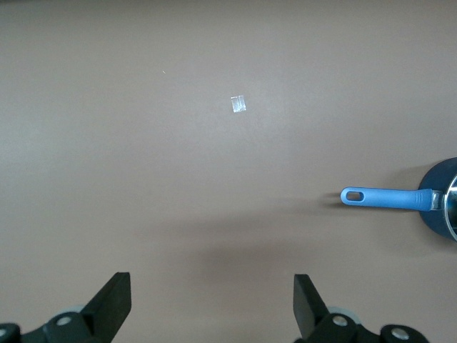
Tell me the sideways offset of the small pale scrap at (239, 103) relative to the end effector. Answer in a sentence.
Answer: I'd say 27mm right.
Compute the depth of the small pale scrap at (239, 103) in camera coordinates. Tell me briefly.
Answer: Maybe 534mm.
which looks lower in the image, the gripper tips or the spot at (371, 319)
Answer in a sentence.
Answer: The spot at (371, 319) is lower in the image.
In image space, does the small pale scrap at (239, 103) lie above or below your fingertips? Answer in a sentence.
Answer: The small pale scrap at (239, 103) appears above the fingertips in the picture.
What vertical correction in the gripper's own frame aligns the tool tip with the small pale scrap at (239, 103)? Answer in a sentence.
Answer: It's 165mm up.
